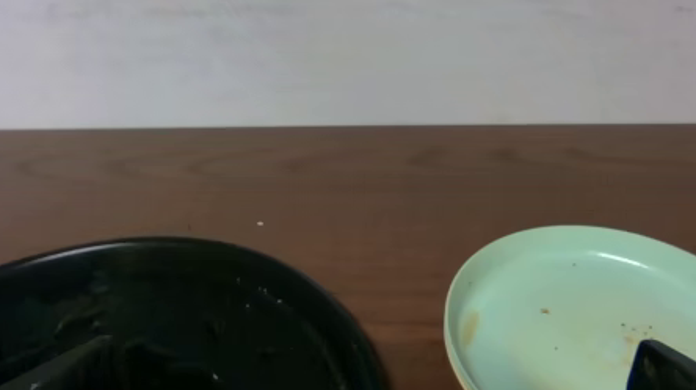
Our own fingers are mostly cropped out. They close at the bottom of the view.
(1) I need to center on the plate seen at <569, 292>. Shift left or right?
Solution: Easy: right.
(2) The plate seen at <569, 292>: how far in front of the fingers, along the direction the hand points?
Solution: 217 millimetres forward.
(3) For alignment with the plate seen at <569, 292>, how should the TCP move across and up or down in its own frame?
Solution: The gripper should go 133 millimetres right and 130 millimetres down.
